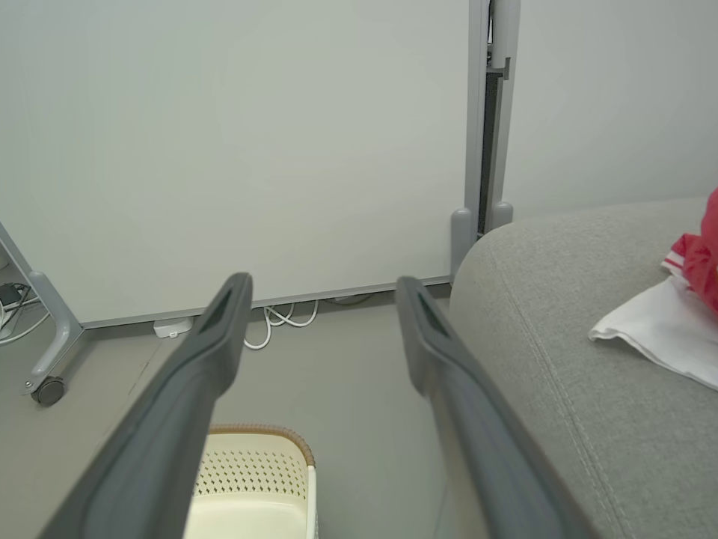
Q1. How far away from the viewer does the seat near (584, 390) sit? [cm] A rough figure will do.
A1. 27 centimetres, roughly.

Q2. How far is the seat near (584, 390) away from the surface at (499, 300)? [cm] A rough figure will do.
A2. About 13 centimetres, straight-line.

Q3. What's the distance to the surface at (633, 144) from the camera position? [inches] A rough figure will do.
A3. 27 inches or so.

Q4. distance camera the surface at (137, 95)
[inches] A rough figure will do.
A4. Estimated at 23 inches.

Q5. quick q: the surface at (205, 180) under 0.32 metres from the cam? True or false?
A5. false

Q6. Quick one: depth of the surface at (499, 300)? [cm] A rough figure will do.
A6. Maybe 39 centimetres.

